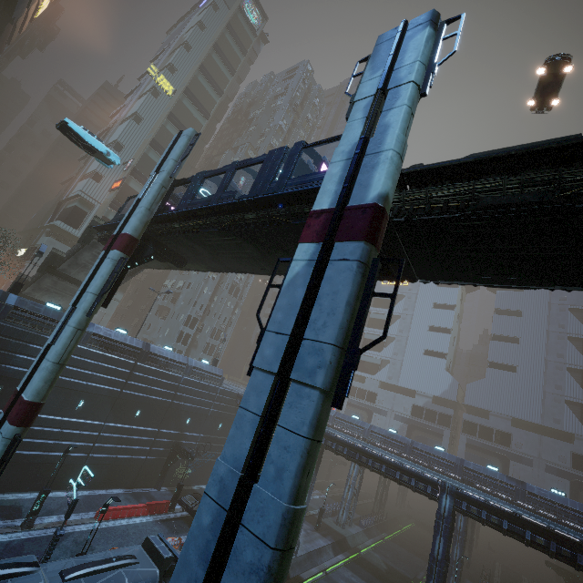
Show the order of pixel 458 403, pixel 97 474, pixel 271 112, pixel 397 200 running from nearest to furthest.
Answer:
1. pixel 397 200
2. pixel 97 474
3. pixel 458 403
4. pixel 271 112

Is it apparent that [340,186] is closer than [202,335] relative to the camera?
Yes

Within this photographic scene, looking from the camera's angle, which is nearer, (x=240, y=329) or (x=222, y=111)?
(x=222, y=111)

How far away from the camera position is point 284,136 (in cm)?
6538

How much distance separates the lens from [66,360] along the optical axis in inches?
556

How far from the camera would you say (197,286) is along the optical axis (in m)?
51.7

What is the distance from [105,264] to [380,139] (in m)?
14.6

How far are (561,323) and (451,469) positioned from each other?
138ft

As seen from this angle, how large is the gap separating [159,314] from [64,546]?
40351 mm

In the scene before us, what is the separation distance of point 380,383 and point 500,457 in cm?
2569

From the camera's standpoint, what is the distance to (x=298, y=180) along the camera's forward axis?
11.6m

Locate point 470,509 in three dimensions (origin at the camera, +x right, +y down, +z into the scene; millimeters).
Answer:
(14219, 17331, 23156)

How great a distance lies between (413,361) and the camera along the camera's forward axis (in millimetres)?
68812

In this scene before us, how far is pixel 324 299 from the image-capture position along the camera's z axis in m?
6.62

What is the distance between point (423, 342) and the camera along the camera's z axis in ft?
228

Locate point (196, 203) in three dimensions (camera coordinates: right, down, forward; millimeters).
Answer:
(-5151, -4757, 15773)

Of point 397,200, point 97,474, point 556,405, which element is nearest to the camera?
point 397,200

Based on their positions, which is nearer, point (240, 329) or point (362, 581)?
point (362, 581)

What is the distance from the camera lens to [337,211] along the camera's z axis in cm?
749

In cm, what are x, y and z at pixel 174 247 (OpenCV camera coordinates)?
(-739, -279, 1841)

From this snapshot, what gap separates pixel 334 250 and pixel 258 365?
3.29 metres

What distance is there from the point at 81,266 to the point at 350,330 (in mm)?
29442

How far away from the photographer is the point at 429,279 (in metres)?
11.4
